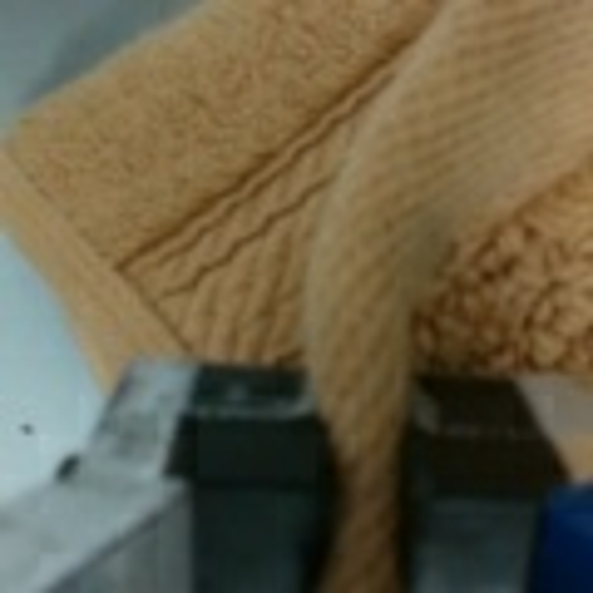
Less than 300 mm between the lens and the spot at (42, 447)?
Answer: yes
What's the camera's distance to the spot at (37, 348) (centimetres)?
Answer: 18 cm
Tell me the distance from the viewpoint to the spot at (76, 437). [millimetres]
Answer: 201 mm
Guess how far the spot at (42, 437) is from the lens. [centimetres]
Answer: 20 cm
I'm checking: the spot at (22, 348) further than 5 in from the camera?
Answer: yes
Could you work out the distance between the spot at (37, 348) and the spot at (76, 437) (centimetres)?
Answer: 3 cm
